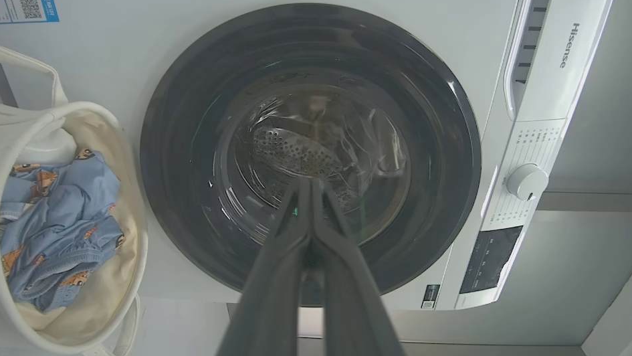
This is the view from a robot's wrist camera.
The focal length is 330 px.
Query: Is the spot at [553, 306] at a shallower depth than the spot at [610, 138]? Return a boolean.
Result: False
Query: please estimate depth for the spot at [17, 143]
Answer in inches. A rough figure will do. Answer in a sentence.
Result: Along the camera's viewing axis, the spot at [17, 143] is 12 inches out.
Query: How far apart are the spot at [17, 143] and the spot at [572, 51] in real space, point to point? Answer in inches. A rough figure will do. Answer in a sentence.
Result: As the crow flies, the spot at [17, 143] to the spot at [572, 51] is 26 inches.
